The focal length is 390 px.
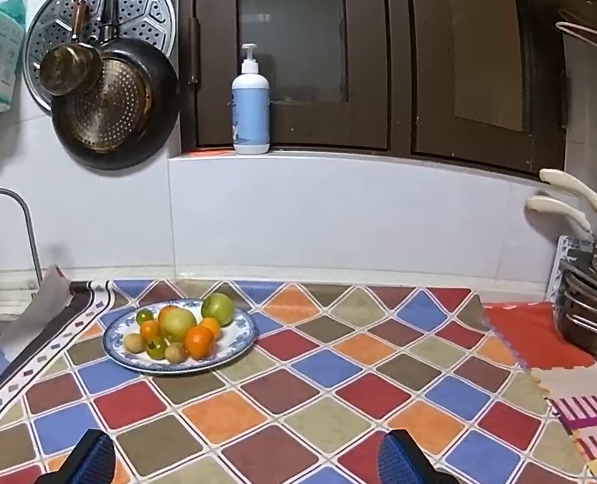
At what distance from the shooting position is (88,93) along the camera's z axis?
51.9 centimetres

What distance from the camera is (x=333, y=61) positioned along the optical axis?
2.117 feet

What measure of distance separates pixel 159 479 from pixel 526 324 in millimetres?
634

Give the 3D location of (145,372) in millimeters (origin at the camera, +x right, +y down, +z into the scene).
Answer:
(-180, 150, 413)

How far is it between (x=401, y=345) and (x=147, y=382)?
35.1 cm

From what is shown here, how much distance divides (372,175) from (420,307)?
0.751ft

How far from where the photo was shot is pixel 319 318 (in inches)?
23.82

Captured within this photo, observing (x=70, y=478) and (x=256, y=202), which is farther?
(x=256, y=202)

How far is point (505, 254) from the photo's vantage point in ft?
2.16

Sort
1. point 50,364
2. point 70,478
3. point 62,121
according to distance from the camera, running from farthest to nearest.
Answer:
point 62,121 → point 50,364 → point 70,478

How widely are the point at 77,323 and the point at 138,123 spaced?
0.34 metres

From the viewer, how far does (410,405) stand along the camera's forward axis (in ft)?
1.31

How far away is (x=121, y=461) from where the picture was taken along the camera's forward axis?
28.6 centimetres

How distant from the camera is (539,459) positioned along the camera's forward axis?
306 millimetres

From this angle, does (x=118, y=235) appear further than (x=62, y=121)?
Yes

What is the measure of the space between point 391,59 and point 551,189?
1.236 ft

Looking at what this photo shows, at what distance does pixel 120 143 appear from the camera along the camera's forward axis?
0.55 meters

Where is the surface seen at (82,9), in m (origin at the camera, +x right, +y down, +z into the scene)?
(-0.331, -0.417, 0.498)

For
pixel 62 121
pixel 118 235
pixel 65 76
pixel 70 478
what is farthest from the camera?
pixel 118 235

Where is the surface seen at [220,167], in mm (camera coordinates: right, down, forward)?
(-121, -122, 609)

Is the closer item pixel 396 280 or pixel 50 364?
pixel 50 364

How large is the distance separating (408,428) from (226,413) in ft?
0.64

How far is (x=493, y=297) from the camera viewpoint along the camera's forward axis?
2.184 feet
